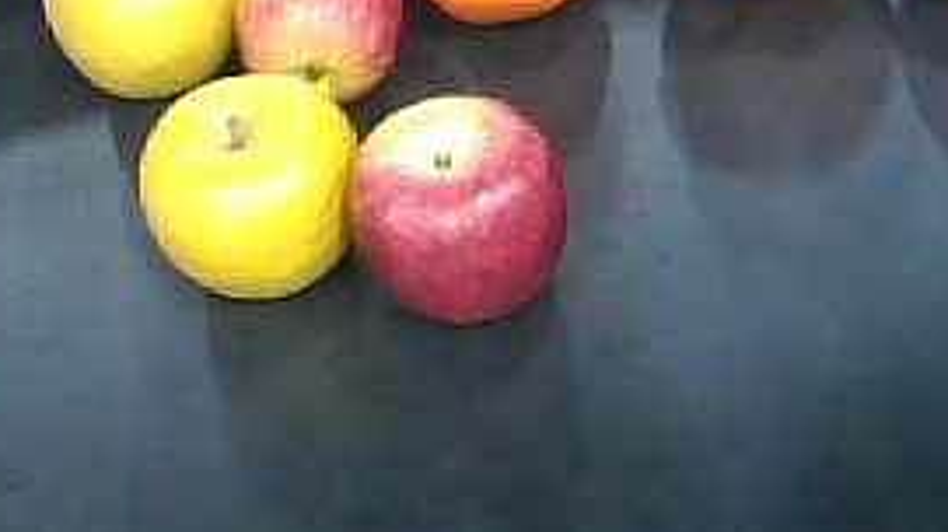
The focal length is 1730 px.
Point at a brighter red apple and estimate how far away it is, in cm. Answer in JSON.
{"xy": [453, 183], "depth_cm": 58.8}
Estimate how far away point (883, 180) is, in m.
0.647
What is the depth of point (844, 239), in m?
0.631
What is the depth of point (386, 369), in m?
0.615
